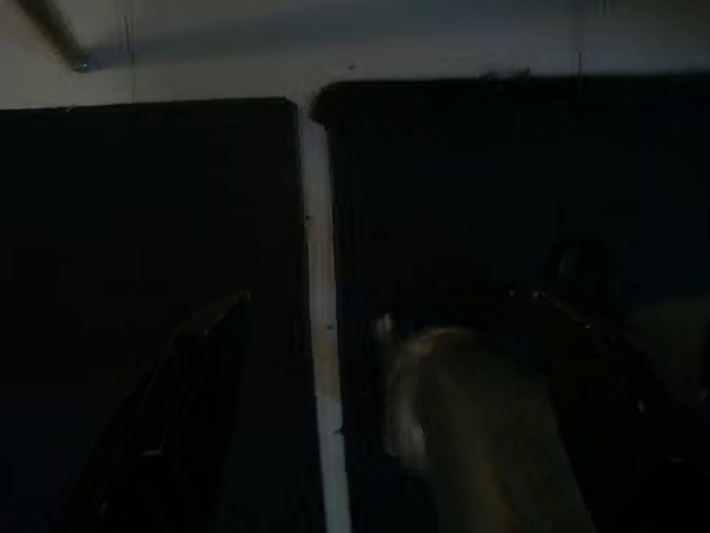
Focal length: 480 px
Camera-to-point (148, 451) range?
6.5 cm

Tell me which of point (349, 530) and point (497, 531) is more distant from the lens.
point (349, 530)

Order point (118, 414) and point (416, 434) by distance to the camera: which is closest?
point (118, 414)

